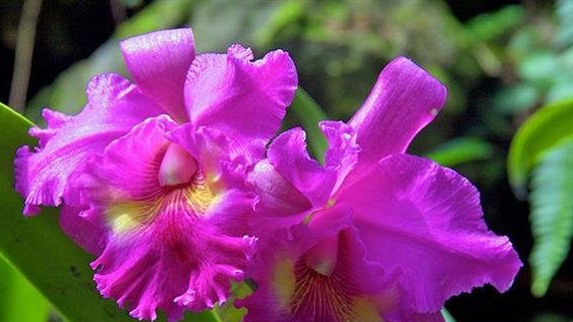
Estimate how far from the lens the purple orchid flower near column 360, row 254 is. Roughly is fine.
From the lens, the purple orchid flower near column 360, row 254 is about 0.48 m away.

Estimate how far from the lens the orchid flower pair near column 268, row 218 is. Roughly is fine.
From the lens, the orchid flower pair near column 268, row 218 is about 0.47 m away.

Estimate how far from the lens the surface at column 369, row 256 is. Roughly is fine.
From the lens, the surface at column 369, row 256 is about 0.50 m away.

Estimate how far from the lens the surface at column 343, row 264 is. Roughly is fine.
From the lens, the surface at column 343, row 264 is about 0.49 m away.

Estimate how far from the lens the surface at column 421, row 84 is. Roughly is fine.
From the lens, the surface at column 421, row 84 is about 0.49 m away.

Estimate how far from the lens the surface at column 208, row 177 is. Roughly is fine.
From the lens, the surface at column 208, row 177 is about 0.48 m away.

